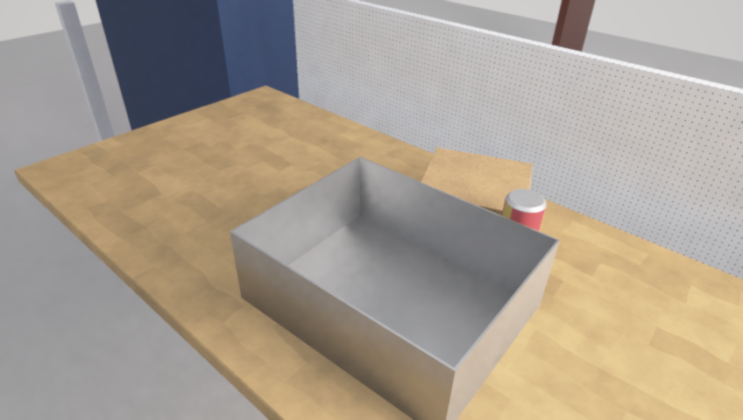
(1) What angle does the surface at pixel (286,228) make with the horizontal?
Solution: 90 deg
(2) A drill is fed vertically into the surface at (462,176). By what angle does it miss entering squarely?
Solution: 0 deg
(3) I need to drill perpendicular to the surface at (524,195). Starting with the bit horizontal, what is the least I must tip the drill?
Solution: 90 deg
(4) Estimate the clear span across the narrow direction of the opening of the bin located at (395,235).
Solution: 247 millimetres
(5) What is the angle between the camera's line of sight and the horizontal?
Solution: 35 deg
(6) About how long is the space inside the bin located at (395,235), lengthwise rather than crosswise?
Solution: 318 millimetres
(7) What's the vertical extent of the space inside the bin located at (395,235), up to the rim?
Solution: 112 millimetres
